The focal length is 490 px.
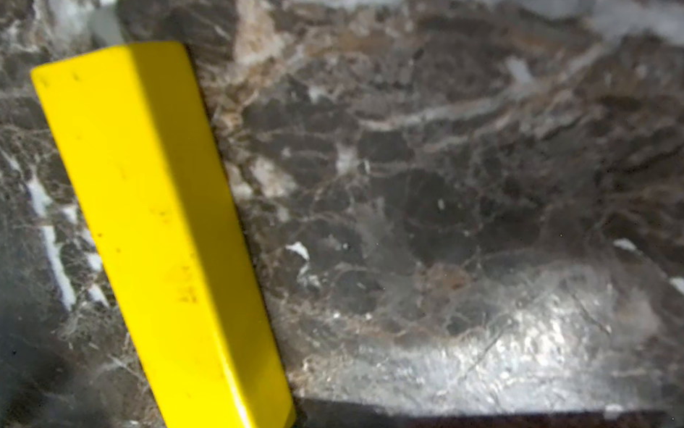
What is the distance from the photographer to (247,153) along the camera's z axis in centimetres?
11.5

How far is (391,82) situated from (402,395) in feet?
0.22

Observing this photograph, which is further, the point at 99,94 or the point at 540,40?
the point at 99,94

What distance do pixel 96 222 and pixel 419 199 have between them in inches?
2.91

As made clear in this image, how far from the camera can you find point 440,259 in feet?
0.32

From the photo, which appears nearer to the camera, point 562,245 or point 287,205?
point 562,245

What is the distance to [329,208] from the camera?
0.11 m

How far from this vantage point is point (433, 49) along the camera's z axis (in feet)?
0.27

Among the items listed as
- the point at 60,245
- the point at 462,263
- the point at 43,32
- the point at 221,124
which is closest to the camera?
the point at 462,263

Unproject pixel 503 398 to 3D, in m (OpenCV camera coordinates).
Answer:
(0.035, 0.037, 0.101)

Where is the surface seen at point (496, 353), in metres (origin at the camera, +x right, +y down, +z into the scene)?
(0.033, 0.027, 0.098)

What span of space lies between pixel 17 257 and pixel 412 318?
136 mm

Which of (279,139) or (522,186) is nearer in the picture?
(522,186)

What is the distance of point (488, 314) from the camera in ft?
0.32

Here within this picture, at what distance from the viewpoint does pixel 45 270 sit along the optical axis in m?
0.18

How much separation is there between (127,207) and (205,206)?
16mm

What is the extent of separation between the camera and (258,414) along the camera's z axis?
0.413ft

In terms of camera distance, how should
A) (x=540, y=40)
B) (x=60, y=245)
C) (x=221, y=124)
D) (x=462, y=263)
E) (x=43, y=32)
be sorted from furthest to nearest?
(x=60, y=245)
(x=43, y=32)
(x=221, y=124)
(x=462, y=263)
(x=540, y=40)

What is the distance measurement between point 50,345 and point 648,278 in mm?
189

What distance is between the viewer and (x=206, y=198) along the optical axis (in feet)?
0.38

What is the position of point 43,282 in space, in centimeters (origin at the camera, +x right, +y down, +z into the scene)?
(-8.8, 1.9, 18.1)

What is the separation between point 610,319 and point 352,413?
0.07 m

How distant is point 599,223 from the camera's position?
77mm
